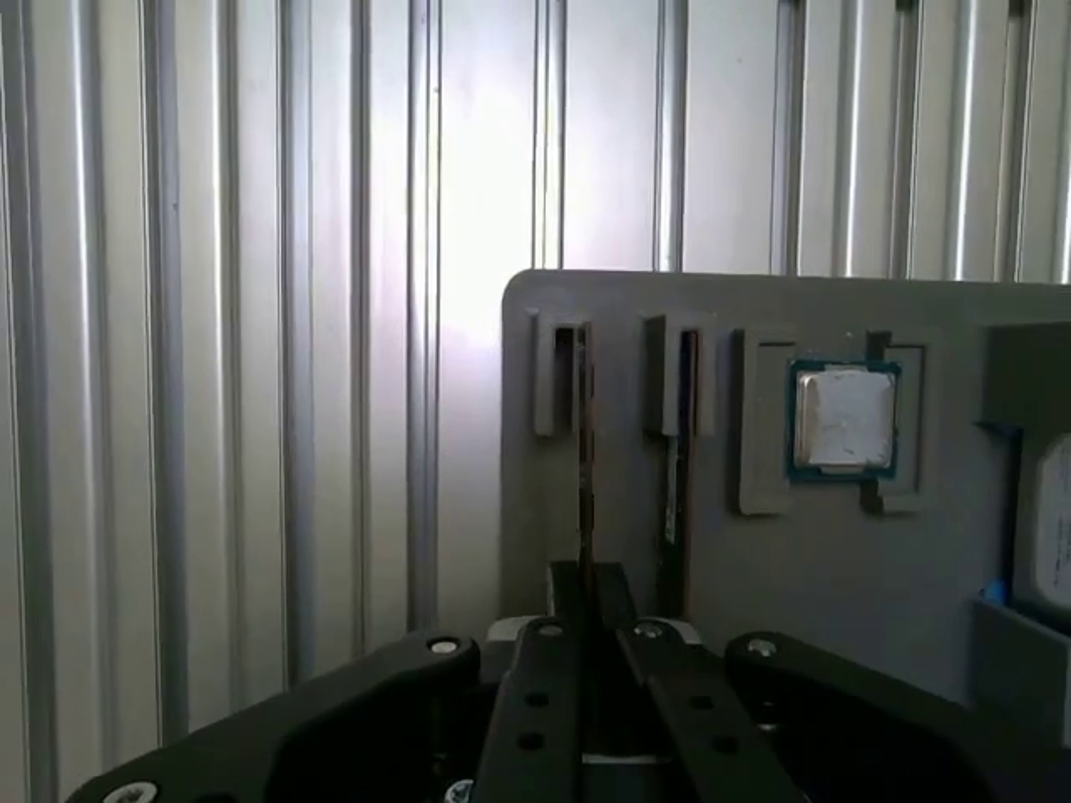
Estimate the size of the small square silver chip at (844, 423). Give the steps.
Physical size ≈ 3.3 cm
Endpoints: (843, 472), (846, 365)
Size in pixels = √((846 − 843)² + (472 − 365)²) = 107 px
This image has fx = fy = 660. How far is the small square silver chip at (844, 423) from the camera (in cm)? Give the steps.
Depth = focal length × physical size / size in pixels = 660 × 3.3 / 107 = 20.4 cm
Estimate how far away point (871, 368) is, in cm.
20.2
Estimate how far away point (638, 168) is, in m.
0.210
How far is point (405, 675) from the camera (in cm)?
10.0
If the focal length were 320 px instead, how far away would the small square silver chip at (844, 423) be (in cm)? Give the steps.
Depth = focal length × physical size / size in pixels = 320 × 3.3 / 107 = 9.9 cm
